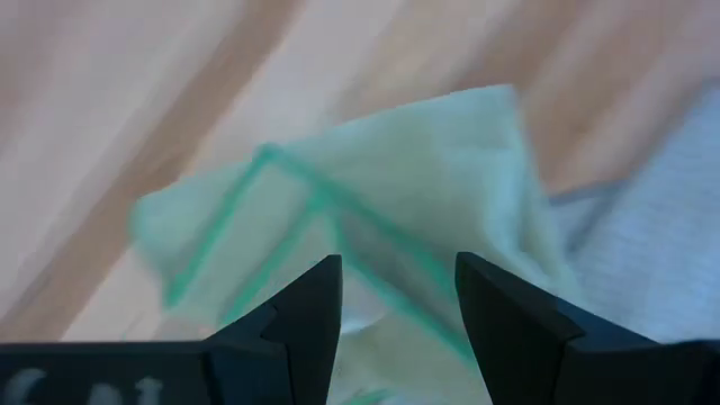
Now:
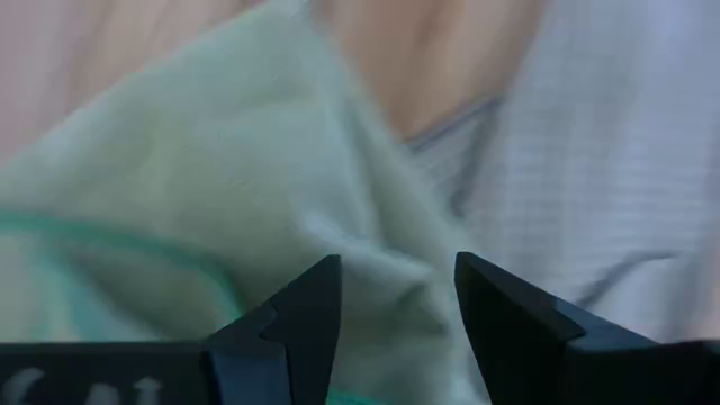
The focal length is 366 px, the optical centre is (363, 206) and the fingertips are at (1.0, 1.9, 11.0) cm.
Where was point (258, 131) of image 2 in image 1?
[465, 161]
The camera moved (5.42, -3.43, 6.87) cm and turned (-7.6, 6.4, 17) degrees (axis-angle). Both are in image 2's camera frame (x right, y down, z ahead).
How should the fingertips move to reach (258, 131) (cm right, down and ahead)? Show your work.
In image 1: (465, 161)
Lens distortion: small
Without the rotation = (465, 161) rotated by (7.6, -6.4, -17) degrees = (400, 90)
Shift in x = 400 - 258 = 142 px
Pixels from centre = 400 - 363 = 37 px
Depth = (focal length · move right - pixels from centre · move ahead) / shift = (366 · 5.42 - 37 · 6.87) / 142 = (1983.72 - 254.19) / 142 = 1729.53 / 142 = 12.2 cm
Right of the camera = (x - centre x) · depth / focal length = (258 - 363) · 12.2 / 366 = -3.5 cm
Down from the camera = (y - centre y) · depth / focal length = (131 - 206) · 12.2 / 366 = -2.5 cm
From the fingertips = (right, down, depth) - fingertips = (-3.5, -2.5, 12.2) - (1.0, 1.9, 11.0) = (-4.5, -4.4, 1.2) cm
Between the fingers? no
